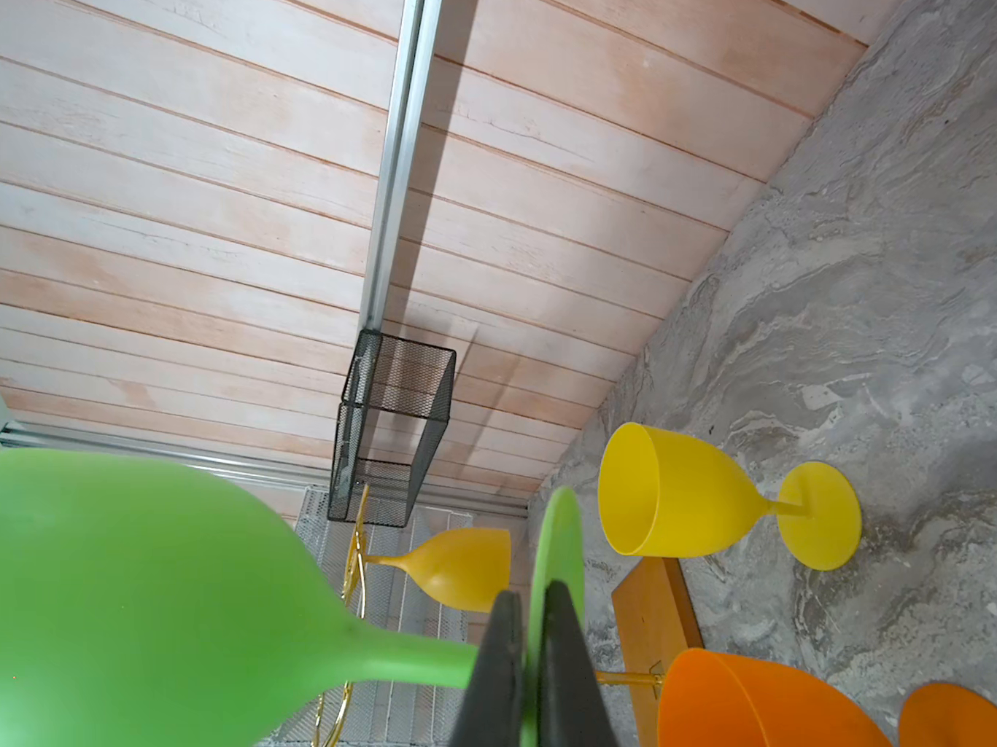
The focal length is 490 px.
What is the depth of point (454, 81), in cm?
48.1
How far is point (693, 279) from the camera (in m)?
0.645
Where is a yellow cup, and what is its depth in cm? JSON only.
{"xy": [683, 503], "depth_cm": 31.1}
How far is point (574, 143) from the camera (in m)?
0.522
